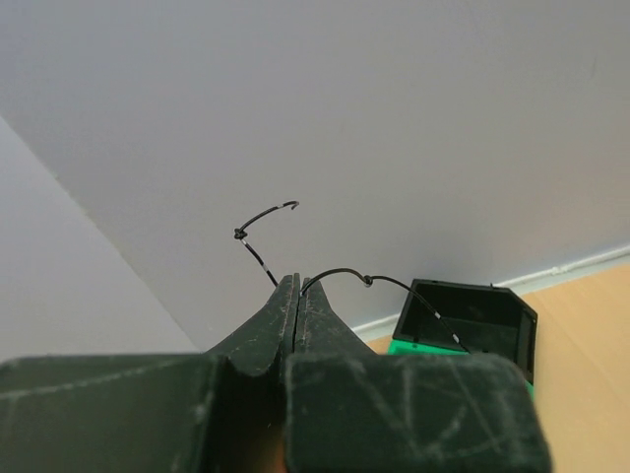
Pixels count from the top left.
Q: At which pixel can you see a black bin, and how far away, in centimetres?
A: (472, 320), 61.3cm
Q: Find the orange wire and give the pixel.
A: I don't see the orange wire anywhere in the frame.
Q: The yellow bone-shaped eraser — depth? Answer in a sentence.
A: I can't see the yellow bone-shaped eraser here.
